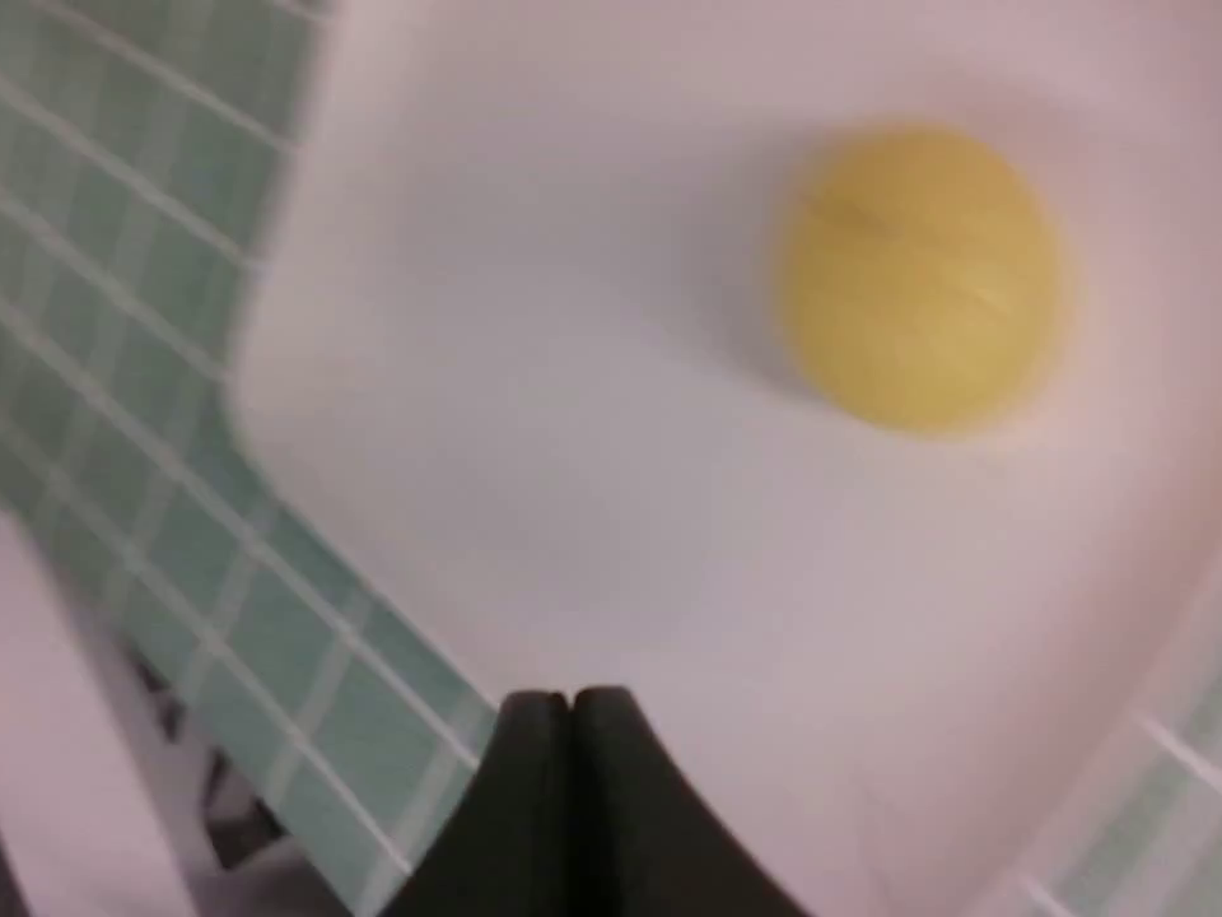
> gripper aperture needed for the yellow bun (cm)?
5.8 cm
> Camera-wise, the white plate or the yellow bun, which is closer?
the yellow bun
